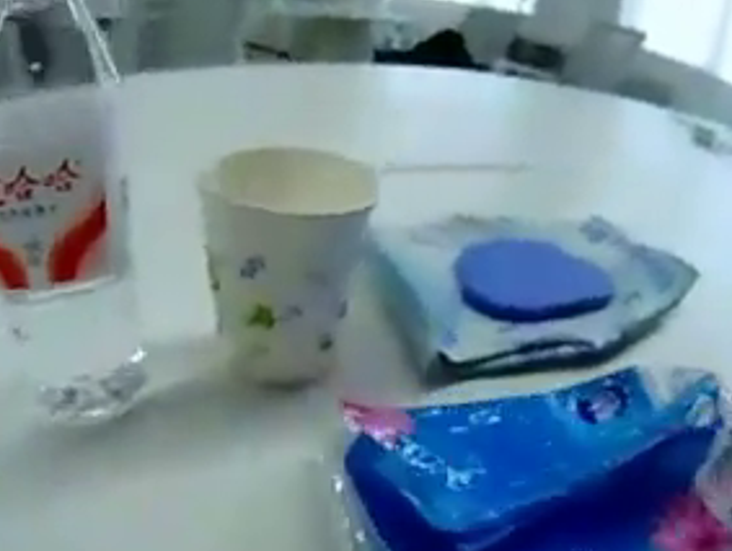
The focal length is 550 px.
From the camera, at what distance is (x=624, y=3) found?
245.3 cm

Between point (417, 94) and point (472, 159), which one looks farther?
point (417, 94)

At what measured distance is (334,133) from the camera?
566 millimetres

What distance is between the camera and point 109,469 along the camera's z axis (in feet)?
0.564

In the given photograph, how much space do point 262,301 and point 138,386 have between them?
6.5 centimetres

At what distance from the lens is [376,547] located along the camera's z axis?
12.3cm

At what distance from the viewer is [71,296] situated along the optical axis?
0.159 metres

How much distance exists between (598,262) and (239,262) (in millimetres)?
251

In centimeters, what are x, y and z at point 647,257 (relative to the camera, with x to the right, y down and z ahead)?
(18.9, -2.0, 33.8)

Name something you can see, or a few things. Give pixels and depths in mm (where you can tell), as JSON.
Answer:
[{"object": "patterned paper cup", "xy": [283, 262], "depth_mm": 183}, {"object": "clear water bottle", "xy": [50, 166]}, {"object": "blue disc", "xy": [531, 285], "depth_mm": 295}, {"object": "blue plastic packet", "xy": [557, 508], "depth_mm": 133}]

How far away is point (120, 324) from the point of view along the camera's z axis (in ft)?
0.592

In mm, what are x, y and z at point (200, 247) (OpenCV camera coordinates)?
(-98, -19, 320)

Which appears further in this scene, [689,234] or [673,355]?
[689,234]

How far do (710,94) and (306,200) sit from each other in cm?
266.0

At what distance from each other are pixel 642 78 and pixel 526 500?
114.79 inches

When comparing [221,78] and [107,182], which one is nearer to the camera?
[107,182]

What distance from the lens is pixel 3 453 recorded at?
170mm

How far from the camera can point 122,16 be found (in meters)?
1.875
